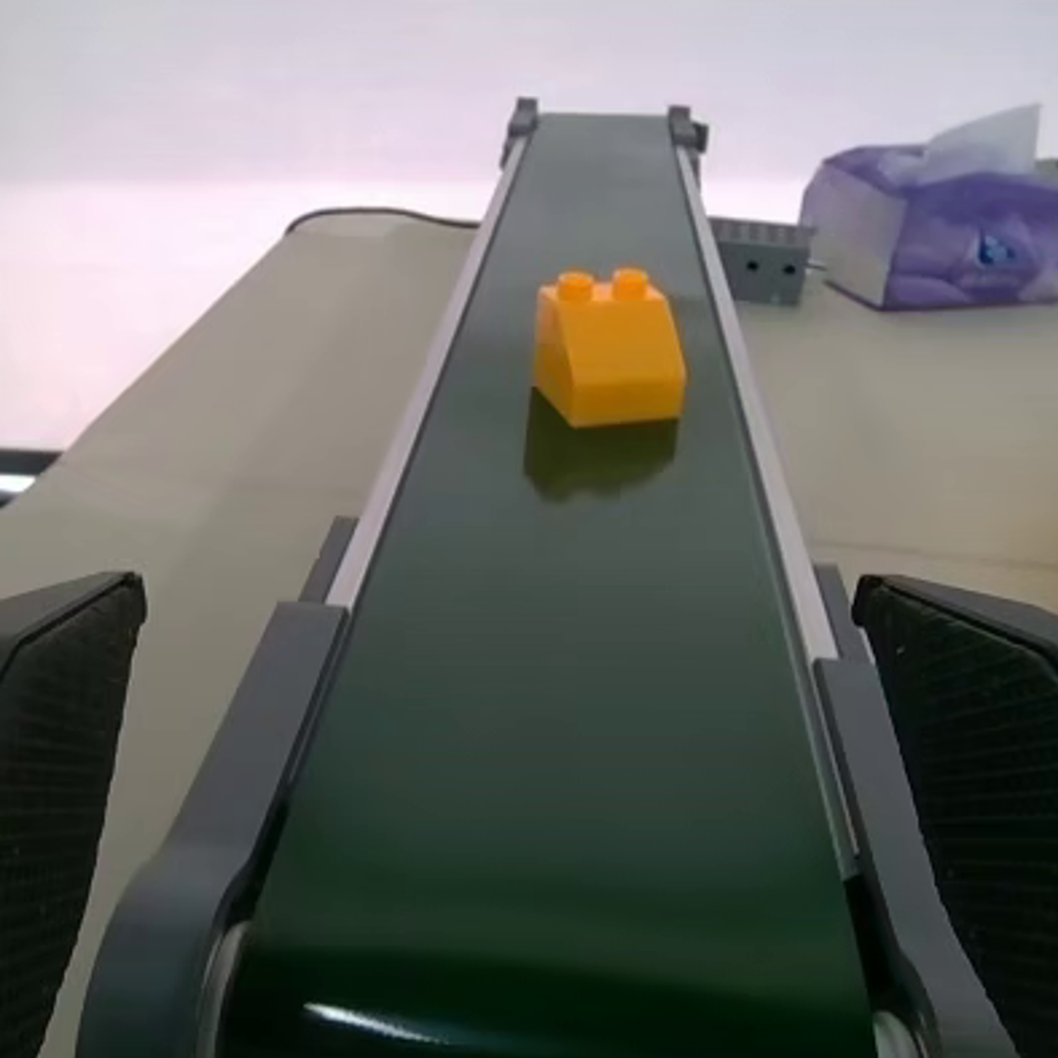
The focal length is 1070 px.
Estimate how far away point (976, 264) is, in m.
0.534
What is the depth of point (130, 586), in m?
0.104
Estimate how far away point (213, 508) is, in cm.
37.3
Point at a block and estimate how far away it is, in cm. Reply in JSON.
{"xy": [610, 366], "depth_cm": 26.5}
